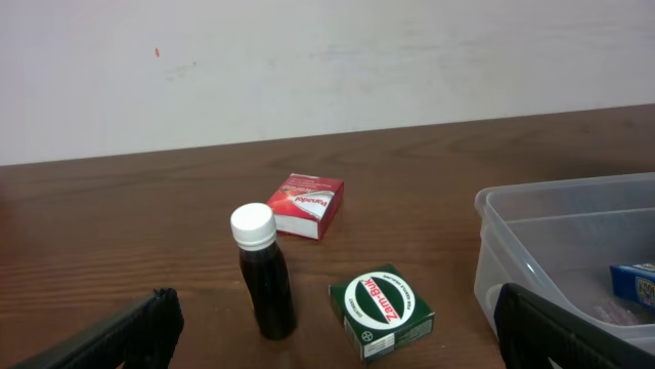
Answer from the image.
(1) Suppose a sheet of paper hides the photo's left half. Would most of the blue pack be hidden?
Solution: no
(2) With the gripper at the image centre, which of its sides is less likely to bump the blue pack, right or left?
Solution: left
